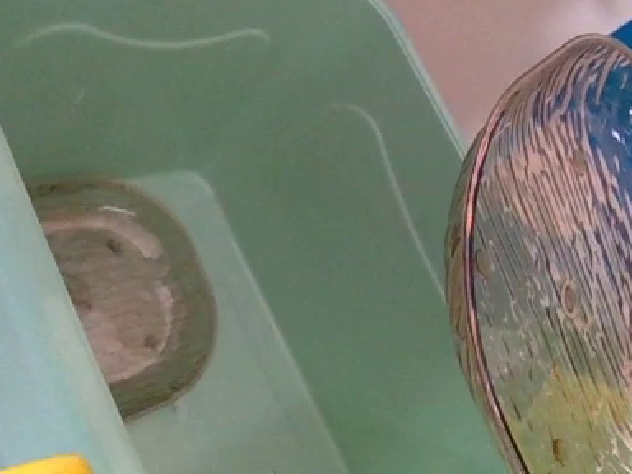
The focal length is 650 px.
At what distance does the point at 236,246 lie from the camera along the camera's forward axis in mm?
479

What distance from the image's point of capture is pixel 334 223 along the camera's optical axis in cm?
41.9

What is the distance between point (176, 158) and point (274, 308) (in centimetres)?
12.5

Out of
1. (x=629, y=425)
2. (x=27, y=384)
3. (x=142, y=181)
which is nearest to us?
(x=629, y=425)

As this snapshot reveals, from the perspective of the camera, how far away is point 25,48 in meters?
0.274

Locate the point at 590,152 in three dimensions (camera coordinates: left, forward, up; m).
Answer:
(-0.088, 0.202, 0.027)

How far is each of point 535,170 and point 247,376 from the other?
0.990 ft

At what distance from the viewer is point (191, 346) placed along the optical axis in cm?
40.5

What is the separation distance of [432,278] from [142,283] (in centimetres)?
17.9

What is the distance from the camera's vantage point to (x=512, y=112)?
16.3cm

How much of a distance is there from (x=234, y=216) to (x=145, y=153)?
8.5 cm

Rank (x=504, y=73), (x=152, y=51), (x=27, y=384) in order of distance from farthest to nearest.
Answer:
(x=504, y=73) → (x=152, y=51) → (x=27, y=384)

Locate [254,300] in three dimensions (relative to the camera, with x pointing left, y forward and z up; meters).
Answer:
(0.044, 0.469, -0.046)

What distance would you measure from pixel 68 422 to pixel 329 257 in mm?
265

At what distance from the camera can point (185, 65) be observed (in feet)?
1.137

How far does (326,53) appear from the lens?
1.260 feet

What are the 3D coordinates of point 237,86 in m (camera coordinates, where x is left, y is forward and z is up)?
(0.046, 0.395, 0.090)

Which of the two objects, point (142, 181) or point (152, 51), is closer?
point (152, 51)

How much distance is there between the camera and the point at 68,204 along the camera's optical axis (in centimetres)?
38.9

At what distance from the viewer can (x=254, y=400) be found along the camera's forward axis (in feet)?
1.423

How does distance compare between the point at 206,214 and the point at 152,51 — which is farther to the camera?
the point at 206,214

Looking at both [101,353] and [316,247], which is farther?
[316,247]

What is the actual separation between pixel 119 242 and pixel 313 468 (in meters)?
0.197
